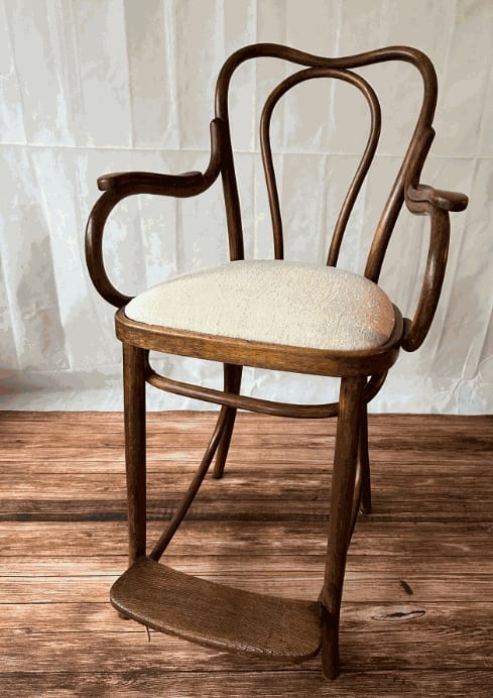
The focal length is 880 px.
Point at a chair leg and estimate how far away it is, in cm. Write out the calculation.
Location: (340, 518)
Endpoints: (328, 676), (352, 379)
Size in pixels = sqrt((352 - 328)**2 + (676 - 379)**2) = 298 px
Real size ~ 37.2 cm
Depth = focal length * real size / size in pixels = 880 * 37.2 / 298 = 109.9 cm
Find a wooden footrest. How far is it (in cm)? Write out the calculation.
Location: (218, 613)
Endpoints: (113, 585), (319, 640)
Size in pixels = sqrt((319 - 113)**2 + (640 - 585)**2) = 213 px
Real size ~ 27.7 cm
Depth = focal length * real size / size in pixels = 880 * 27.7 / 213 = 114.4 cm
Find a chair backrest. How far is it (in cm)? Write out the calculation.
Location: (367, 156)
Endpoints: (224, 191), (436, 88)
Size in pixels = sqrt((436 - 224)**2 + (191 - 88)**2) = 236 px
Real size ~ 35.0 cm
Depth = focal length * real size / size in pixels = 880 * 35.0 / 236 = 130.5 cm
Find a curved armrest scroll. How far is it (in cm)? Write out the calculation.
Location: (140, 186)
Endpoints: (86, 260), (221, 121)
Size in pixels = sqrt((221 - 86)**2 + (260 - 121)**2) = 194 px
Real size ~ 24.9 cm
Depth = focal length * real size / size in pixels = 880 * 24.9 / 194 = 112.9 cm
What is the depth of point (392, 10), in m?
1.63
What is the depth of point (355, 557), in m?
1.39
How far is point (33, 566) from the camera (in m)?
1.35
